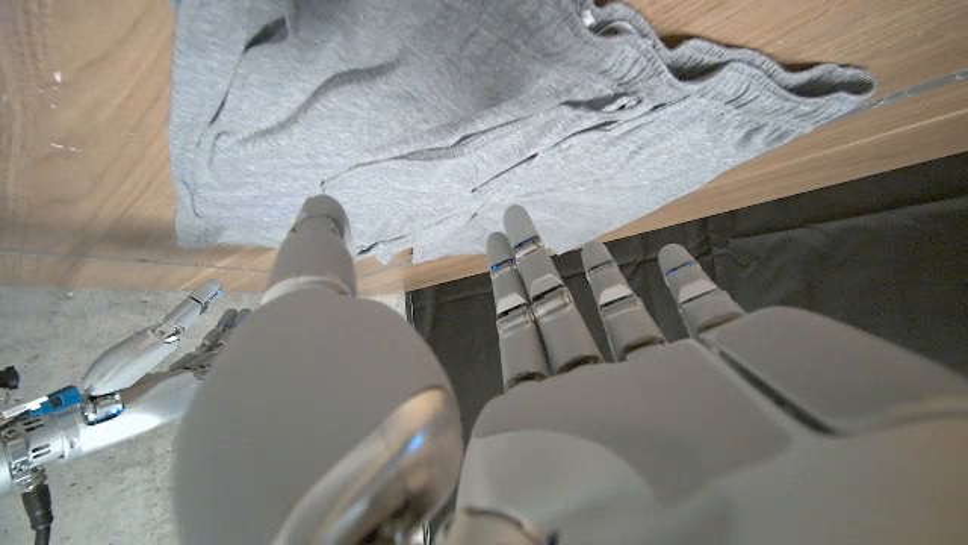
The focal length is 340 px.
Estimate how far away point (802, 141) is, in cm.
34.8
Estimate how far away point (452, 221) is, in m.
0.417
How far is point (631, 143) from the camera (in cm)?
27.8
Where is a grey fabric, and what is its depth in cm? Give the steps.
Position in the image: (439, 111)
Endpoints: (170, 130), (808, 130)
Span in pixels = 808 − 170 = 638 px
Physical span ≈ 48.5 cm
Distance = focal length × physical span ÷ span in pixels = 340 × 48.5 ÷ 638 = 25.8 cm
